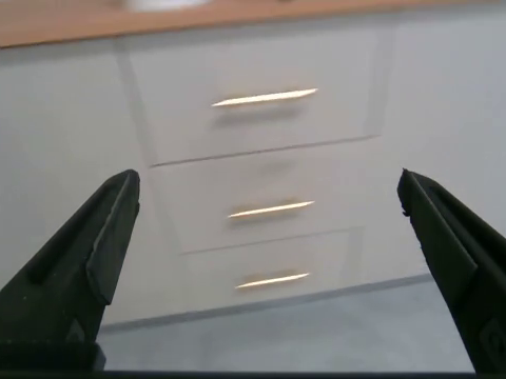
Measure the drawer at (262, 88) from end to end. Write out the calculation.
Actual size: about 36.1 cm
Endpoints: (142, 100), (372, 78)
Size in pixels = sqrt((372 - 142)^2 + (100 - 78)^2) = 231 px
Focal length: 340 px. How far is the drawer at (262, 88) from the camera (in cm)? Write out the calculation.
Distance = focal length * actual size / size in pixels = 340 * 36.1 / 231 = 53.1 cm
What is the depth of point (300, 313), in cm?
92.2
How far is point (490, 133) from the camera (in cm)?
64.2
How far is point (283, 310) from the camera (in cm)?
93.2
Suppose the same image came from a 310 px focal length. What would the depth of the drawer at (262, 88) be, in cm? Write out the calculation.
Distance = focal length * actual size / size in pixels = 310 * 36.1 / 231 = 48.4 cm
